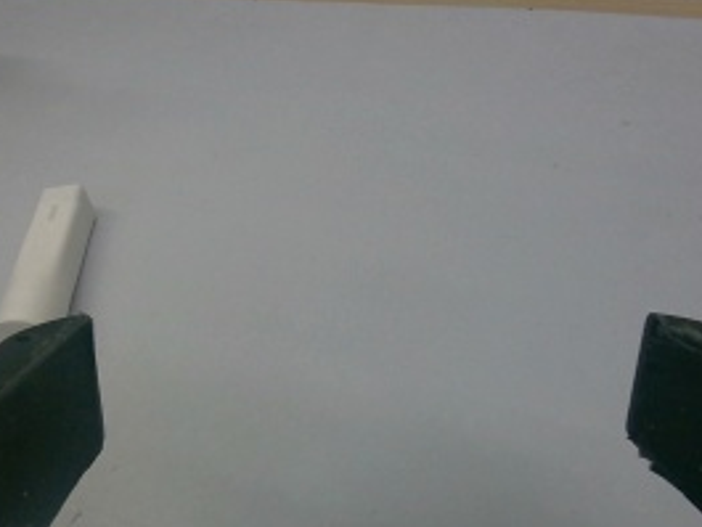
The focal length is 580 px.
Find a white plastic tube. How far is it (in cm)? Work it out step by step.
Position in the image: (54, 247)
Edge pixels: (18, 260), (74, 284)
Apparent span = √((74 − 18)² + (284 − 260)²) = 61 px
True span ≈ 2.4 cm
Depth = focal length × true span ÷ apparent span = 580 × 2.4 ÷ 61 = 22.8 cm
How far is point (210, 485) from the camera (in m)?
0.18
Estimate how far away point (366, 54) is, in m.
0.36
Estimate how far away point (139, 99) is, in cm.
34.8
